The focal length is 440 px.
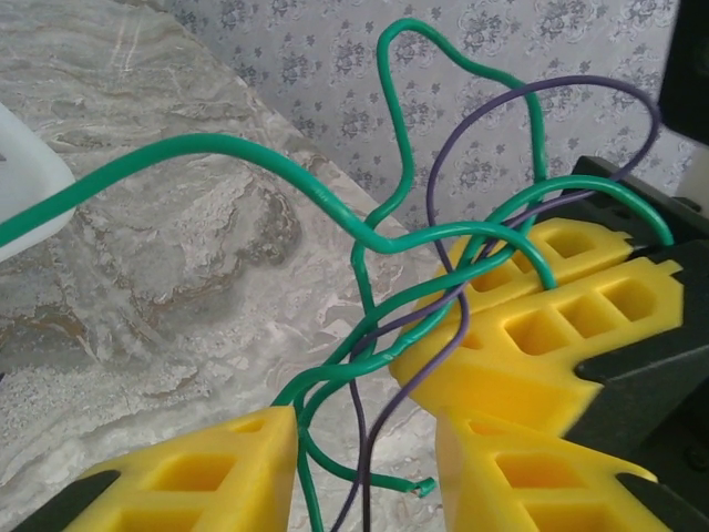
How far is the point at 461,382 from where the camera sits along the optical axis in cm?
9.2

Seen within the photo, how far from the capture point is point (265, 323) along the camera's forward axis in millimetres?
367

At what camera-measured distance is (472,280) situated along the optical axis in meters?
0.110

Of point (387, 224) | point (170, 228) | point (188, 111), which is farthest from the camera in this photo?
point (387, 224)

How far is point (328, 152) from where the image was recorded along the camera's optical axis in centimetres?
66.1

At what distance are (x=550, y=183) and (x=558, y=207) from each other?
19 mm

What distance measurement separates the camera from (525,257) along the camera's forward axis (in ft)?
0.344

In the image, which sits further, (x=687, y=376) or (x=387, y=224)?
(x=387, y=224)

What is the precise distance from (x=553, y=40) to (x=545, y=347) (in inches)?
20.36

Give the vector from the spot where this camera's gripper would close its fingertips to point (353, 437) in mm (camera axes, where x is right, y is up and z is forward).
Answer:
(-6, -103, 259)

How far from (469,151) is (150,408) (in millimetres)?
485

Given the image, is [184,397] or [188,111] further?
[188,111]

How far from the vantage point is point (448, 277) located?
9.9cm

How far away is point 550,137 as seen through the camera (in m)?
0.542

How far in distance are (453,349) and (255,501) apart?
0.158 ft

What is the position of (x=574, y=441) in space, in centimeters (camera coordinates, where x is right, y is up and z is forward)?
(4.6, -3.8, 9.3)

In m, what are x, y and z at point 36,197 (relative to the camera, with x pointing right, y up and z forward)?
(-0.159, 0.034, 0.210)

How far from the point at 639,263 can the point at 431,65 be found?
0.519 m

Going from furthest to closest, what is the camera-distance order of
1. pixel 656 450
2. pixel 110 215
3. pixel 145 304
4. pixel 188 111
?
pixel 188 111, pixel 110 215, pixel 145 304, pixel 656 450

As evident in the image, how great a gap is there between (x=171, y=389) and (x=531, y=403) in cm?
26.5

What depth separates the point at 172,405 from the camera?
0.285 m

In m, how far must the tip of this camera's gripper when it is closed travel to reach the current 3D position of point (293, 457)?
0.017

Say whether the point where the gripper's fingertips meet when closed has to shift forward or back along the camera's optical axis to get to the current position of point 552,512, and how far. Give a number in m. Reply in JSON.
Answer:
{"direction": "back", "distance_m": 0.035}

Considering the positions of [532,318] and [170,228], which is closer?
[532,318]

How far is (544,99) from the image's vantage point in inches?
20.62

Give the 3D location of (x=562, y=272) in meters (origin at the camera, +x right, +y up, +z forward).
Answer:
(0.048, -0.001, 0.102)

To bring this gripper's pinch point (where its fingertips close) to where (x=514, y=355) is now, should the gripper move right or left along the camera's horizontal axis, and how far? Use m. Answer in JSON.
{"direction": "right", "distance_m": 0.030}
